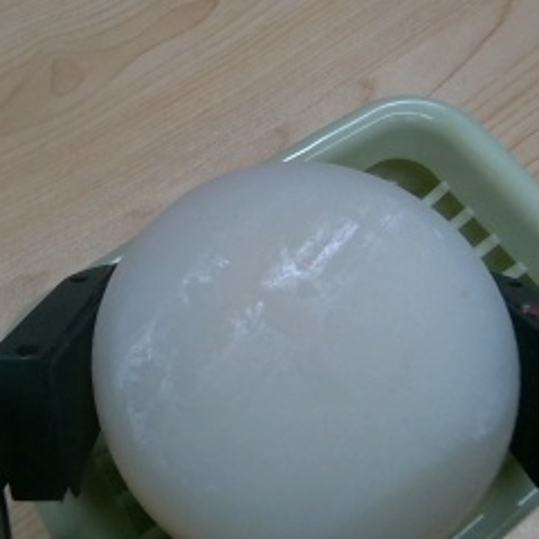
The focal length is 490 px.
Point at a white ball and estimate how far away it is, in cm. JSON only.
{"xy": [308, 355], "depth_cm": 5.8}
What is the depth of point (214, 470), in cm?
5.6
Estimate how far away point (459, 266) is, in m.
0.065
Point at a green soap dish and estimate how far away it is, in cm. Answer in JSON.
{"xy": [407, 140], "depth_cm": 11.9}
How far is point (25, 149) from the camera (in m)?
0.148
